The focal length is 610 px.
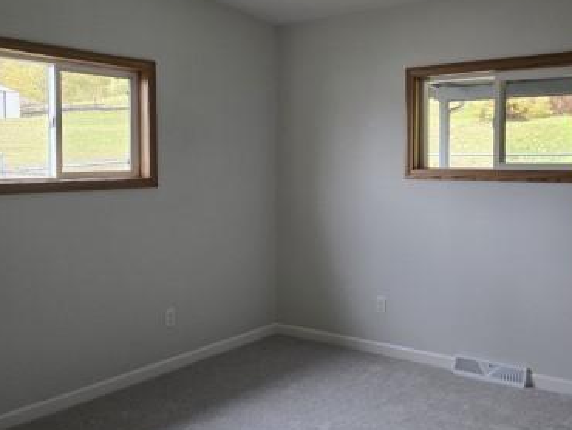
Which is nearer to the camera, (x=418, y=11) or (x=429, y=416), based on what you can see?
(x=429, y=416)

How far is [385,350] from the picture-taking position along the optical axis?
14.2 ft

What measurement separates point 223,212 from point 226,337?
36.0 inches

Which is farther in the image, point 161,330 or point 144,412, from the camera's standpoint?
point 161,330

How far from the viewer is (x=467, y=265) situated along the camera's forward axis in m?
3.89

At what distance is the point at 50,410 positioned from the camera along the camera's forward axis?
342cm

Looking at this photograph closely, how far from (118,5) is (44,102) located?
2.42ft

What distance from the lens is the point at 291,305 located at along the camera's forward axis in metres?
4.85

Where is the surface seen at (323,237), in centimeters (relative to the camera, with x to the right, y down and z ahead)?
(29, 16, 462)

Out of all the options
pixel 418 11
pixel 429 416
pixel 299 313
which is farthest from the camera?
pixel 299 313

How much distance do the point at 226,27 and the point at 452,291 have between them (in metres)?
2.42

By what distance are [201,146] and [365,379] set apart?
1.89m

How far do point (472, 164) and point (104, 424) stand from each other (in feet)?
8.73

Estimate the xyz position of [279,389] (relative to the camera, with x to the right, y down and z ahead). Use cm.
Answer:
(-4, 103, 372)

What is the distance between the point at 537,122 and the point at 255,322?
2.53 m

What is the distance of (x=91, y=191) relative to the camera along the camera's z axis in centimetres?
359

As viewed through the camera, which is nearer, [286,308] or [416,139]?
[416,139]

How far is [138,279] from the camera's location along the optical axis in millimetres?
3878

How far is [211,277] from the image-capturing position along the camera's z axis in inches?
172

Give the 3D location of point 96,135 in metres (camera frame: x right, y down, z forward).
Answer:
(-1.14, -0.49, 3.71)

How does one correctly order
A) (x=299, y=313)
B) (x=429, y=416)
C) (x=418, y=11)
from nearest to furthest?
(x=429, y=416)
(x=418, y=11)
(x=299, y=313)

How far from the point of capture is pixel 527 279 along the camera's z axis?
12.0 ft

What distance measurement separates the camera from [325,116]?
452 centimetres
